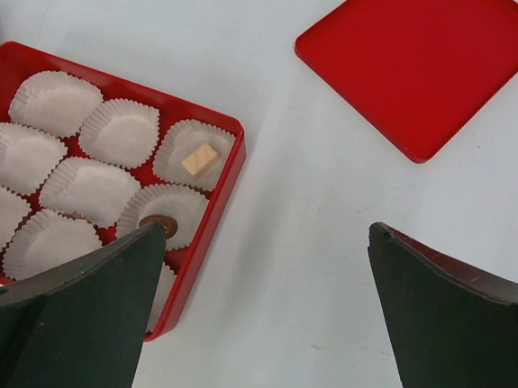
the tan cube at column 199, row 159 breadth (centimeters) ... 2.2
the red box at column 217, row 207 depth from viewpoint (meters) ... 0.319
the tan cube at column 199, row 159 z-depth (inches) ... 13.7
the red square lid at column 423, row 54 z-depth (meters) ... 0.407
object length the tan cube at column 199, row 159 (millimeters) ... 33
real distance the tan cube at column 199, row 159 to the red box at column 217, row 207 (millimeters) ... 59
